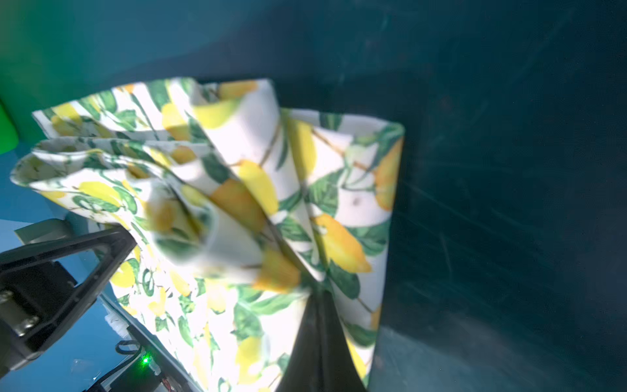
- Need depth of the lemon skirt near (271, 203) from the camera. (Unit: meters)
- 0.070 meters
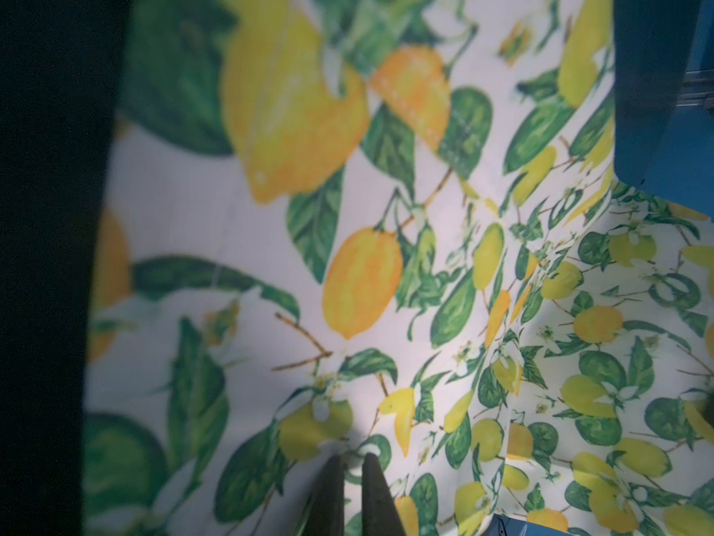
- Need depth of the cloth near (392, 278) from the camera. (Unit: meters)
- 0.081 meters
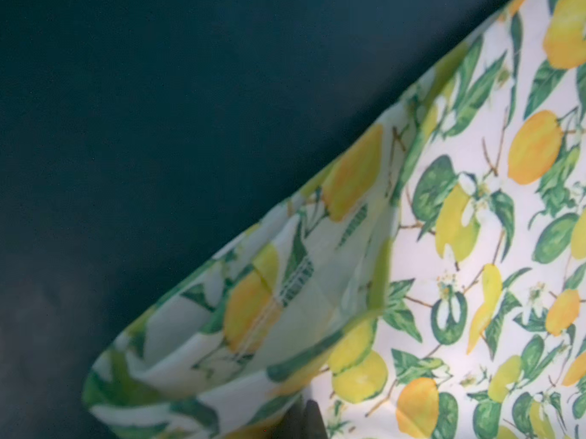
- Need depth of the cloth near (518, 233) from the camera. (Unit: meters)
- 0.111 meters
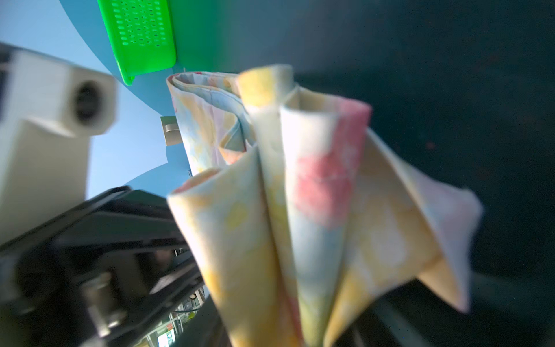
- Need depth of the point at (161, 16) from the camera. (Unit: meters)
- 0.352 meters
